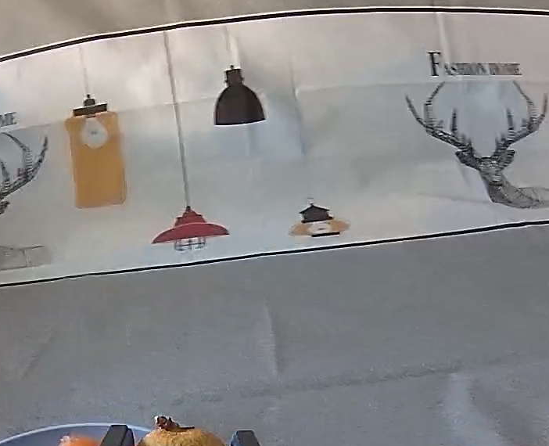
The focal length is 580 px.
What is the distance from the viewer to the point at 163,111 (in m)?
0.643

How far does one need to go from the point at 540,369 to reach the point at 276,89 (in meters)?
0.412

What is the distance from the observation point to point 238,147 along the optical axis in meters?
0.653

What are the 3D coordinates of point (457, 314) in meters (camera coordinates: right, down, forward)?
(0.148, 0.069, 0.454)

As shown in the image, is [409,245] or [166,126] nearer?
[409,245]

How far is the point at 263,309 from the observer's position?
1.569 ft

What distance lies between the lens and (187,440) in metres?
0.122

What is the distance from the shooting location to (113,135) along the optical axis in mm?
642

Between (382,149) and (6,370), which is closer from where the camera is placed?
(6,370)

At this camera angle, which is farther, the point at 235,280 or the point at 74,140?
the point at 74,140

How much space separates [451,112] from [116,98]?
1.269 feet

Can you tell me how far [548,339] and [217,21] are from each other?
0.470 meters

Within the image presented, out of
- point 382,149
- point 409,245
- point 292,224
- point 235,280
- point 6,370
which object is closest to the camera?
point 6,370

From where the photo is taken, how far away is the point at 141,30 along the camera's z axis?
2.066 ft

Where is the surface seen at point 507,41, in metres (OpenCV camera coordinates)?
(0.292, -0.228, 0.665)

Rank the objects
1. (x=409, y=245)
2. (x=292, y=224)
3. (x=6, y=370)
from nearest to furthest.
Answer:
(x=6, y=370) < (x=409, y=245) < (x=292, y=224)

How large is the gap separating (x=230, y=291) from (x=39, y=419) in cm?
20.2

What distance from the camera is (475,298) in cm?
47.0

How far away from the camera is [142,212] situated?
2.115 feet

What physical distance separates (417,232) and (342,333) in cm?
18.7

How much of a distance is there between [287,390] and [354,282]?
0.500 feet

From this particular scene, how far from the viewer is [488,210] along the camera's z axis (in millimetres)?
619

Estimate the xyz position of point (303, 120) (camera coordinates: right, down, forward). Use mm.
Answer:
(34, -116, 657)
